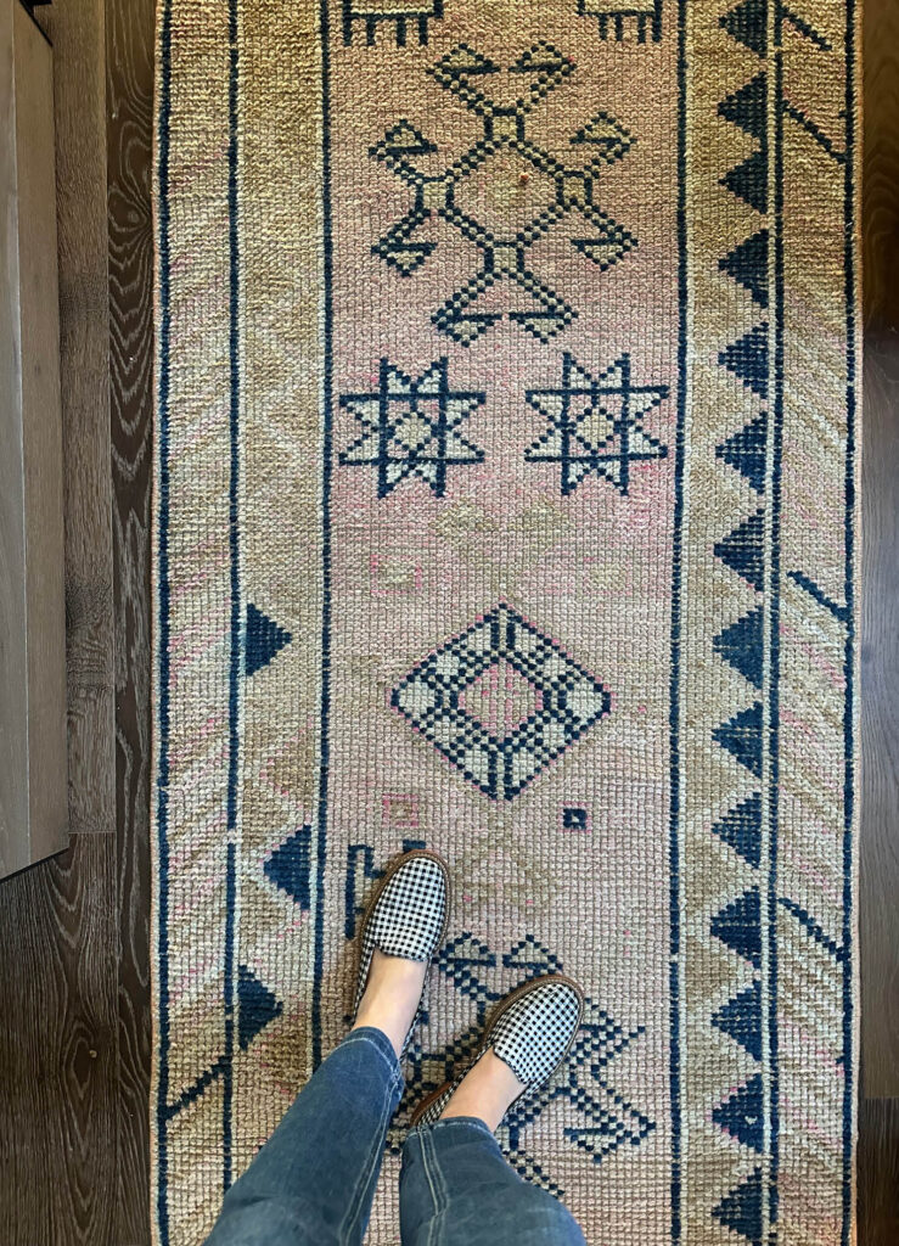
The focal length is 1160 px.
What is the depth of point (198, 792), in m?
1.557
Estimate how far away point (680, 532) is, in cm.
153.2
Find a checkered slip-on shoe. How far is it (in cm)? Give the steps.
Pixel: (405, 916)
Edges: (355, 1014), (427, 851)
Size in the image = sqrt((427 - 355)**2 + (1014 - 851)**2) = 178 px
Actual size ~ 23.0 cm
Distance from the camera = focal length * actual size / size in the image = 1160 * 23.0 / 178 = 149.9 cm
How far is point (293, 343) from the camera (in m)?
1.552
